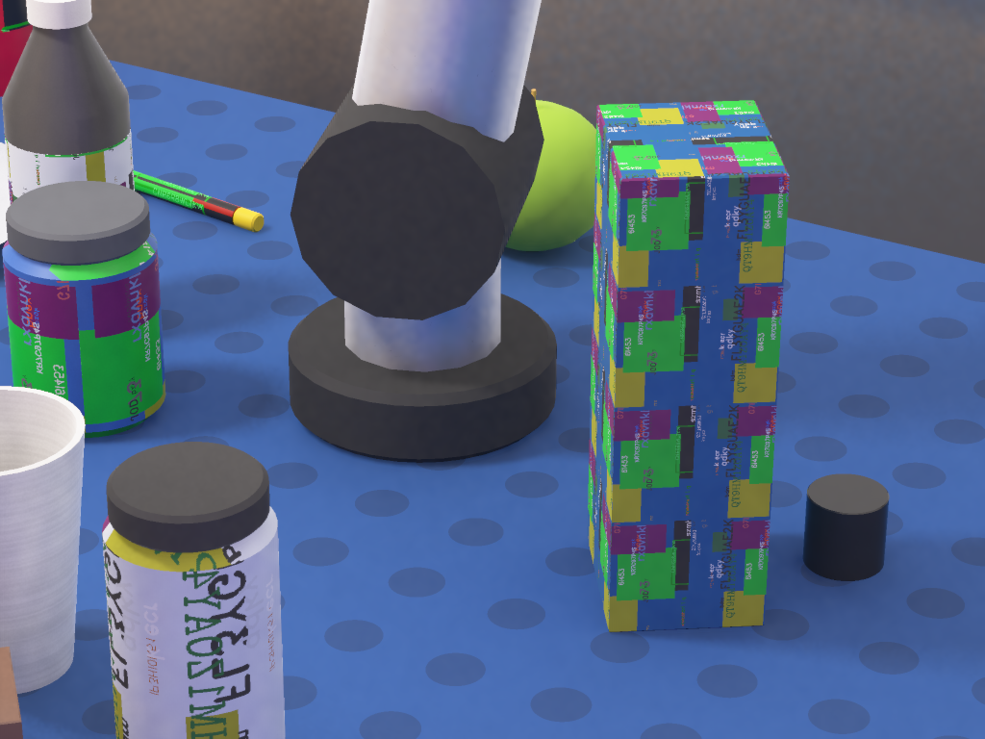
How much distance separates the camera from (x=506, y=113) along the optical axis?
1238 mm

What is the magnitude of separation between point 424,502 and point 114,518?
27.2cm

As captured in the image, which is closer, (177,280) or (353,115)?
(353,115)

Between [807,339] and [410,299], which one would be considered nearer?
[410,299]

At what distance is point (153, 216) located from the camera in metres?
1.518

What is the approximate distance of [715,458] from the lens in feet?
3.661

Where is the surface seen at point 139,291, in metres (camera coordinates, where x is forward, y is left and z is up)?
(1.272, 0.159, 0.035)

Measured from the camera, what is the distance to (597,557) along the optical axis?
1.179m

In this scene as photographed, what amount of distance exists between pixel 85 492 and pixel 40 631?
16.0 cm

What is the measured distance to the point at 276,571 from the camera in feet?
3.327

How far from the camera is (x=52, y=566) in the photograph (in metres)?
1.087

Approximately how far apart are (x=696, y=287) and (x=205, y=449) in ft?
0.661

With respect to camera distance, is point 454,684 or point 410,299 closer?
point 454,684

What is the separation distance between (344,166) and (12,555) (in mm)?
249

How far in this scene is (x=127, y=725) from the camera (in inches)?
40.43

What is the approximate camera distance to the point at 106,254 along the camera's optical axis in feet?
4.115

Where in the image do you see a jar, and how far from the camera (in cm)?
(86, 301), 125.8 cm

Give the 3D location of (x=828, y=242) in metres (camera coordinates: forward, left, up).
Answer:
(1.491, -0.178, 0.068)
